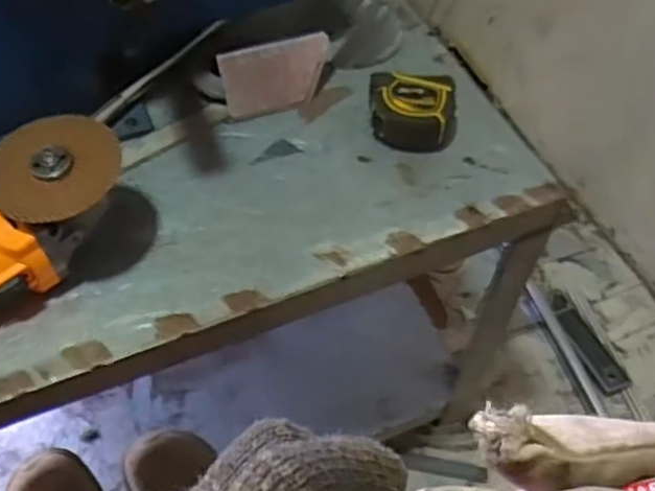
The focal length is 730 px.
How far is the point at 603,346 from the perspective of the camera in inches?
44.78

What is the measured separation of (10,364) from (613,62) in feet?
3.141

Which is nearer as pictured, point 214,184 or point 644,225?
point 214,184

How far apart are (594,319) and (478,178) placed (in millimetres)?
644

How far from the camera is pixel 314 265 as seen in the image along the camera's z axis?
0.569 metres

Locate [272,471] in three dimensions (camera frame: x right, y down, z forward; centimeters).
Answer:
(-1.6, 6.5, 20.7)

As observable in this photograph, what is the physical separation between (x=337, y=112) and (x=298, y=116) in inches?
1.45

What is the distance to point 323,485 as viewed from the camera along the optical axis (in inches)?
8.22

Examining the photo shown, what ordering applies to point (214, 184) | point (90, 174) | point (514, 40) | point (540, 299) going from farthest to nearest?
point (514, 40)
point (540, 299)
point (214, 184)
point (90, 174)

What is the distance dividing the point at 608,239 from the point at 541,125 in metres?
0.226

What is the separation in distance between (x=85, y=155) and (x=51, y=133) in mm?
31

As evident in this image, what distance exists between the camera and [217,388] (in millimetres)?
929

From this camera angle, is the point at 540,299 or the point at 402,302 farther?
the point at 540,299

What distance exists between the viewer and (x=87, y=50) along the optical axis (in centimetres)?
61.9

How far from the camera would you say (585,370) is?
1100 mm

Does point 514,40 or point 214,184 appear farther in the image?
point 514,40

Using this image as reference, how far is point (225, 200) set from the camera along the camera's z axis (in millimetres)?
603

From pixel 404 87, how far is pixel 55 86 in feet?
1.011

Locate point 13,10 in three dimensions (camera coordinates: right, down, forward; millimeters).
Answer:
(-249, -186, 562)

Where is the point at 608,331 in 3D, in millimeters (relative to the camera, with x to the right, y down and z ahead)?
(436, 134, 1157)

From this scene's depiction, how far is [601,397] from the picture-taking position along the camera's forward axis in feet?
3.541

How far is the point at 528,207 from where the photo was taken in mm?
604

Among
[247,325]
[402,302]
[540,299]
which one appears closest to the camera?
[247,325]
